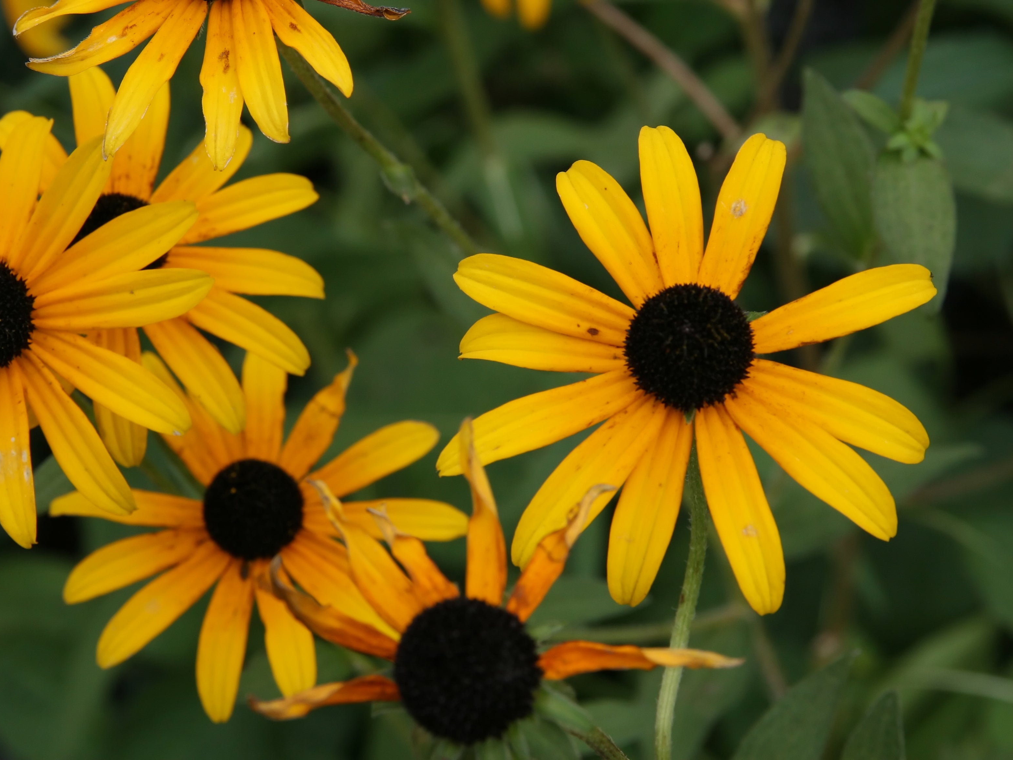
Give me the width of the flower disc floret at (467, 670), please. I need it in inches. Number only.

0.6

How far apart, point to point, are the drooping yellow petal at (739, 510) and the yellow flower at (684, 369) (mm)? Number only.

17

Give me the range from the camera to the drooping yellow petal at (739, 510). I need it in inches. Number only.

7.2

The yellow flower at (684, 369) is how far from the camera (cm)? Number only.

18.5

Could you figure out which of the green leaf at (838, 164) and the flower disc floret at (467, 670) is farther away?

green leaf

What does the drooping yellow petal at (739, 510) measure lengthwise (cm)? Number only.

2.4

